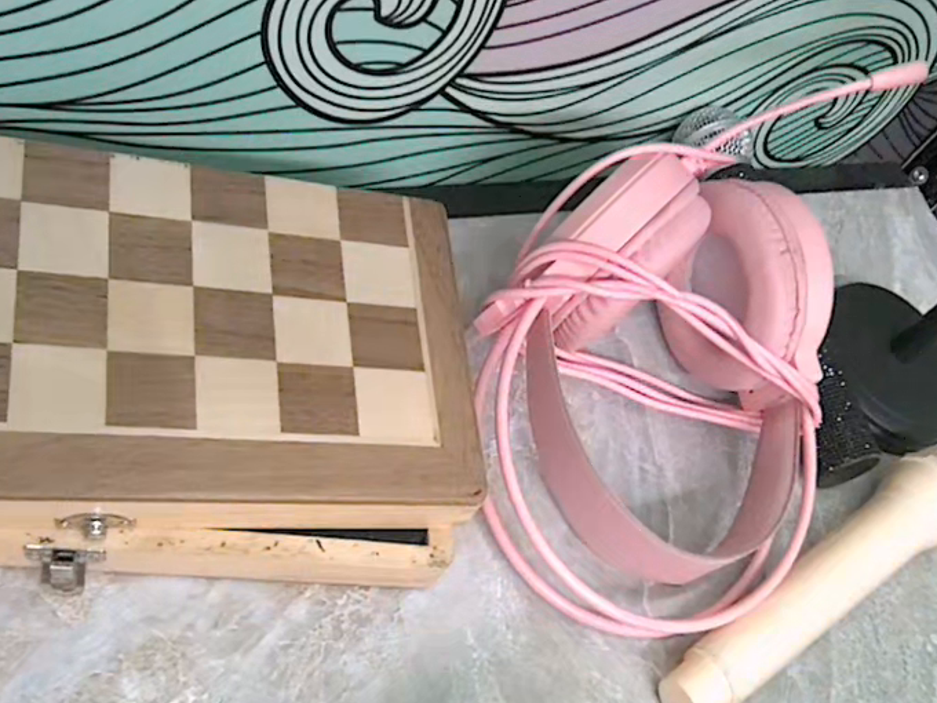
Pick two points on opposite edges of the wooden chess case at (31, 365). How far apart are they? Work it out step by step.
True size ≈ 15.3 cm
Edge pixels: (5, 564), (60, 144)
Apparent size = √((60 - 5)² + (564 - 144)²) = 424 px
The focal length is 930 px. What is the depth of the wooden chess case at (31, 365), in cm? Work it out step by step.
Depth = focal length × true size / apparent size = 930 × 15.3 / 424 = 33.6 cm
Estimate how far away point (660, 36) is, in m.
0.500
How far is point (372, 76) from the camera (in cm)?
44.7
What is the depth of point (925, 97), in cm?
65.3
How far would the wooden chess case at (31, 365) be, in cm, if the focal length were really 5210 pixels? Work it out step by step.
Depth = focal length × true size / apparent size = 5210 × 15.3 / 424 = 188.0 cm
